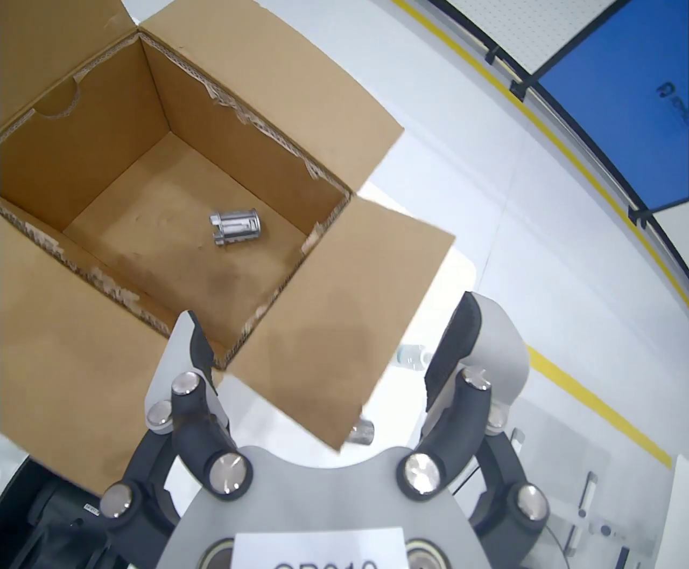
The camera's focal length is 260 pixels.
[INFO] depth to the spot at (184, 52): 10.3 in
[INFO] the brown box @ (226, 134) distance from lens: 13.0 in
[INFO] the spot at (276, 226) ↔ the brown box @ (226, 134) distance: 5.7 in
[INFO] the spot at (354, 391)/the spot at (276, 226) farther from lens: the spot at (276, 226)
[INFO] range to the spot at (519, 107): 65.7 in
